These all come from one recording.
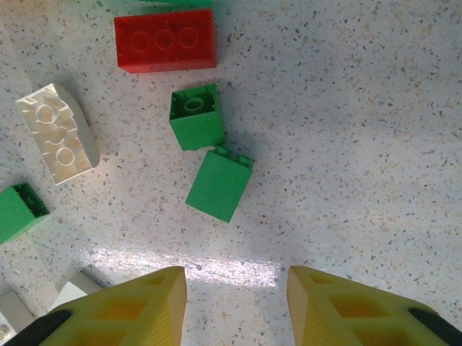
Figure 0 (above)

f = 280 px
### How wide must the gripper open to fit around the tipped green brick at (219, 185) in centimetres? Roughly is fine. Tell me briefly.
Close to 3cm.

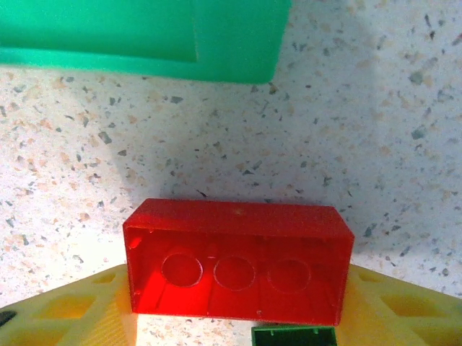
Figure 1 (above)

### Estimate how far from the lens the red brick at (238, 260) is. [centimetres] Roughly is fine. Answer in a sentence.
The camera is 8cm from the red brick at (238, 260).

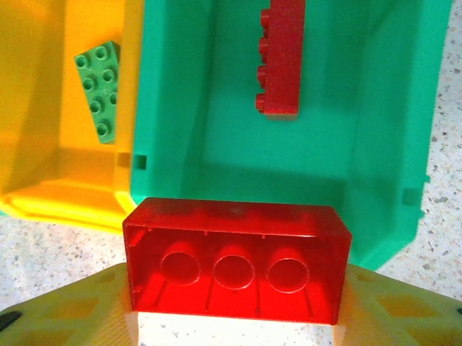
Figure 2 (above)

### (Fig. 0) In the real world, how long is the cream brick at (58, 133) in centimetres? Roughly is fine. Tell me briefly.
close to 6cm

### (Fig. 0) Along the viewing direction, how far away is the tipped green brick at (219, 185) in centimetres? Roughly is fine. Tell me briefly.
18cm from the camera.

